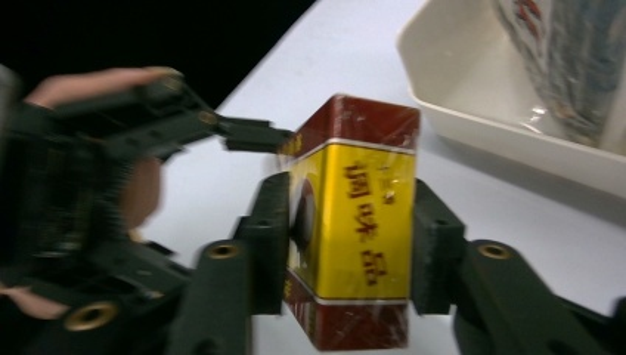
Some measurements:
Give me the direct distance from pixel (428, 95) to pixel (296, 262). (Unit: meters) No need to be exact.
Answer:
0.22
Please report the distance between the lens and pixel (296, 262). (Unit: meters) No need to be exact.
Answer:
0.09
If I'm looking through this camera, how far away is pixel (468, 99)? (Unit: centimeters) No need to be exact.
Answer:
28
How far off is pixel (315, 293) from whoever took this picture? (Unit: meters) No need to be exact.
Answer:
0.08
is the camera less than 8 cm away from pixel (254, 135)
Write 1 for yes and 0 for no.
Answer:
0
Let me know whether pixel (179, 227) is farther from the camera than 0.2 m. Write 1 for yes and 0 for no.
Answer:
1
